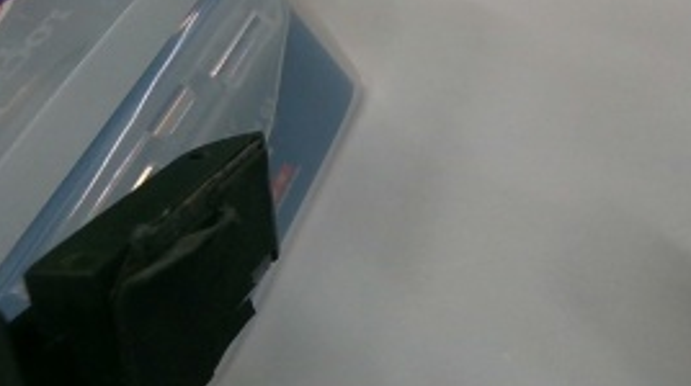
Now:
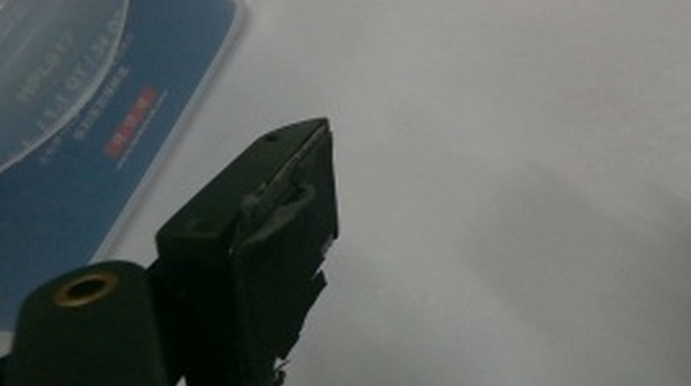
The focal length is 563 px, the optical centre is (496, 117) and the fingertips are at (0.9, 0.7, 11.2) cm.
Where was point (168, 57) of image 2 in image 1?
[302, 136]
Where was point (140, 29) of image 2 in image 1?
[283, 113]
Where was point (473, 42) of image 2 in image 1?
[571, 109]
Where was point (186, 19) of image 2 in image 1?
[317, 101]
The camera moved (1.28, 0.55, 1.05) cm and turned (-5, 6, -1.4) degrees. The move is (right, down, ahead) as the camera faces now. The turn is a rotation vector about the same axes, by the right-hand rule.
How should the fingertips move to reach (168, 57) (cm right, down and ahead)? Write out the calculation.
In image 1: (302, 136)
Lens distortion: small
Corrected for the turn = (302, 136) rotated by (5, -6, 1.4) degrees = (233, 81)
Disparity in x = 233 - 168 = 65 px
Pixels from centre = 233 - 496 = -263 px
Depth = (focal length * move right - pixels from centre * move ahead) / disparity = (563 * 1.28 - (-263) * 1.05) / 65 = (720.64 - (-276.15)) / 65 = 996.79 / 65 = 15.3 cm
Right of the camera = (x - centre x) * depth / focal length = (168 - 496) * 15.3 / 563 = -8.9 cm
Down from the camera = (y - centre y) * depth / focal length = (57 - 117) * 15.3 / 563 = -1.6 cm
From the fingertips = (right, down, depth) - fingertips = (-8.9, -1.6, 15.3) - (0.9, 0.7, 11.2) = (-9.8, -2.3, 4.1) cm
Between the fingers? no
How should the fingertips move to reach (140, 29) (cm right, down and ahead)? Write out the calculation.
In image 1: (283, 113)
Lens distortion: small
Corrected for the turn = (283, 113) rotated by (5, -6, 1.4) degrees = (212, 56)
Disparity in x = 212 - 140 = 72 px
Pixels from centre = 212 - 496 = -284 px
Depth = (focal length * move right - pixels from centre * move ahead) / disparity = (563 * 1.28 - (-284) * 1.05) / 72 = (720.64 - (-298.2)) / 72 = 1018.84 / 72 = 14.2 cm
Right of the camera = (x - centre x) * depth / focal length = (140 - 496) * 14.2 / 563 = -9.0 cm
Down from the camera = (y - centre y) * depth / focal length = (29 - 117) * 14.2 / 563 = -2.2 cm
From the fingertips = (right, down, depth) - fingertips = (-9.0, -2.2, 14.2) - (0.9, 0.7, 11.2) = (-9.9, -2.9, 3.0) cm
Between the fingers? no
